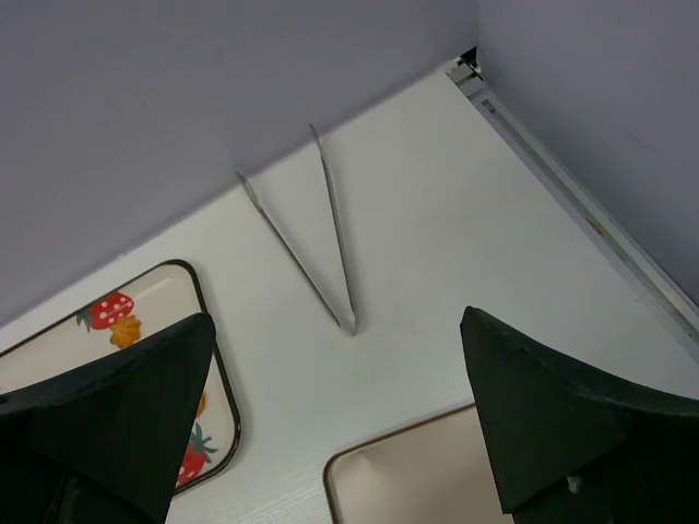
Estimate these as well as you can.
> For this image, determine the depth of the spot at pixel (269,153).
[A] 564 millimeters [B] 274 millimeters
A
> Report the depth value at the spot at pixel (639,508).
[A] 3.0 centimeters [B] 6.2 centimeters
B
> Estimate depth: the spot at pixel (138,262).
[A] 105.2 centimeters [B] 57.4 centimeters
B
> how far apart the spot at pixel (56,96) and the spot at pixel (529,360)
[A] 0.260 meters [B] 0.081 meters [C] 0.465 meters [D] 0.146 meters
C
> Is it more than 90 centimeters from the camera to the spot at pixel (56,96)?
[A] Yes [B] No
B
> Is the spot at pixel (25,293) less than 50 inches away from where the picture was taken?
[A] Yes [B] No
A
